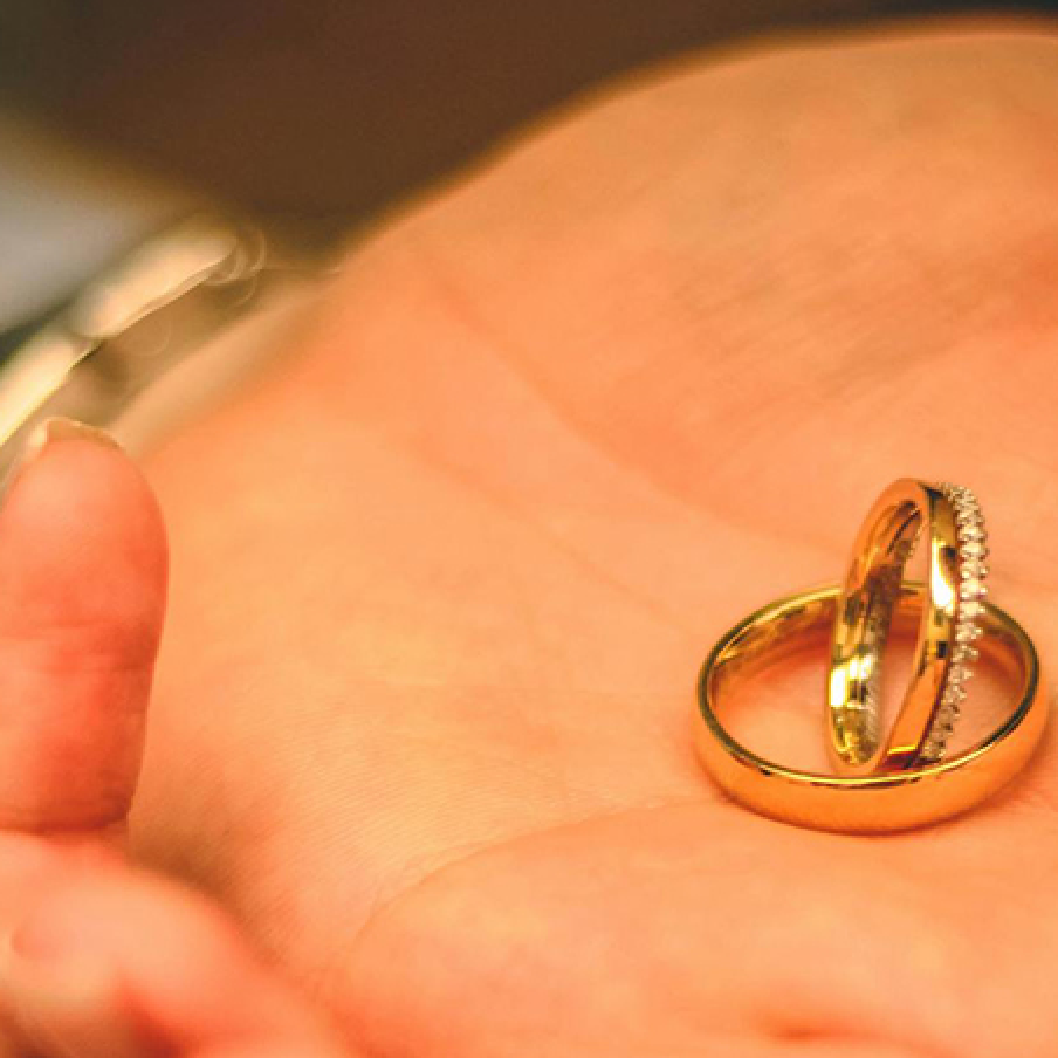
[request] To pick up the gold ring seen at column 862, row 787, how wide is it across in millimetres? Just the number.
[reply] 21
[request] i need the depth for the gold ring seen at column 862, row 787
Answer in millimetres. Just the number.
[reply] 182
